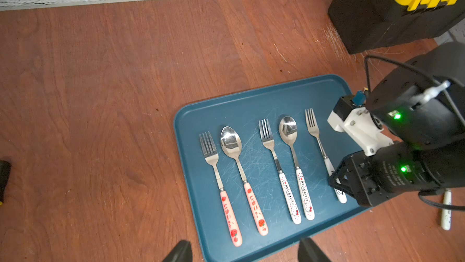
Question: Robot, how far forward along the gripper's axis is the pink-handled fork at (217, 178) from your fingertips?
Answer: About 17.9 centimetres along the axis.

Question: How far forward must the end effector still travel before its fingertips draw level with the Hello Kitty fork at (274, 157)?
Answer: Estimated 21.8 centimetres.

Question: how far sideways is the Hello Kitty fork at (274, 157) from the tool tip
Answer: 5.0 centimetres right, roughly.

